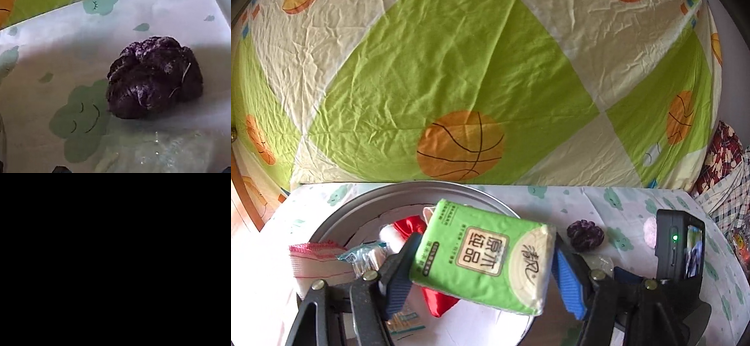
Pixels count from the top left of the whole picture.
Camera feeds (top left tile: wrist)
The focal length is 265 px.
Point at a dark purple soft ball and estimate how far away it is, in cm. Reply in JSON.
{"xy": [155, 77], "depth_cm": 13.3}
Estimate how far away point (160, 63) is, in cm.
13.6
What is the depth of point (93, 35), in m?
0.229
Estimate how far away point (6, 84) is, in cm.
21.7
